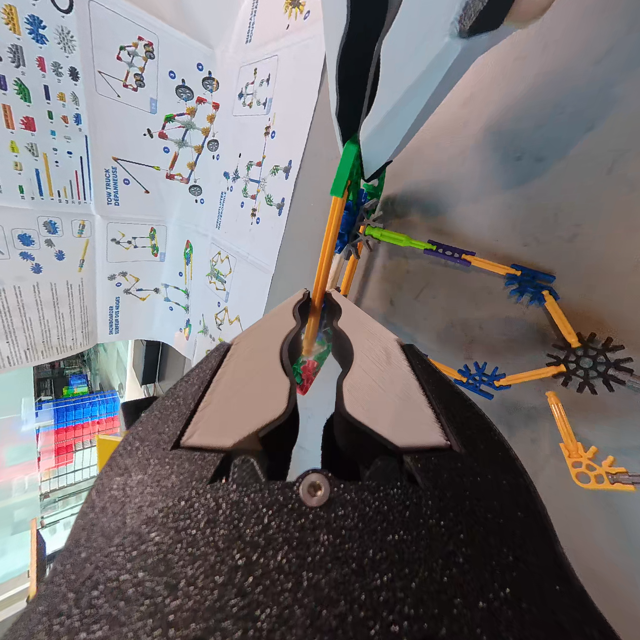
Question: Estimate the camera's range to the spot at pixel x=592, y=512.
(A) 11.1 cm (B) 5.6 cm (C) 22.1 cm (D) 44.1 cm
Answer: A

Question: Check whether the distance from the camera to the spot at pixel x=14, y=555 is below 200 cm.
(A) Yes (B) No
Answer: B

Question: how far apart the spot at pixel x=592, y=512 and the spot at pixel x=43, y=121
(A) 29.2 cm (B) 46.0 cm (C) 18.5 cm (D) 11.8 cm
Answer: B

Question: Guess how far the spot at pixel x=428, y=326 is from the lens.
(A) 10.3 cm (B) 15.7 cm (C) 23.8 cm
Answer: B

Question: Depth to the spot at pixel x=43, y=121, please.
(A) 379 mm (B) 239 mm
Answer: B

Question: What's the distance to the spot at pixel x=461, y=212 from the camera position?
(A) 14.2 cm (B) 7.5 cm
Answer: A

